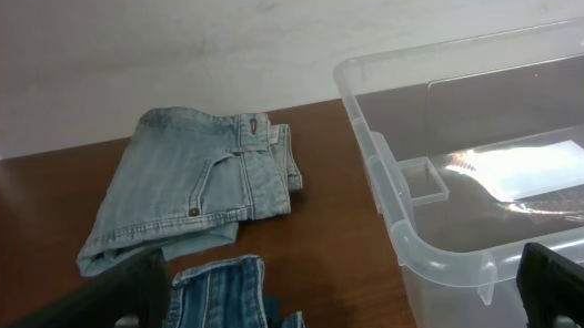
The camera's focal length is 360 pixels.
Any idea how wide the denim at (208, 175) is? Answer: 20.2 cm
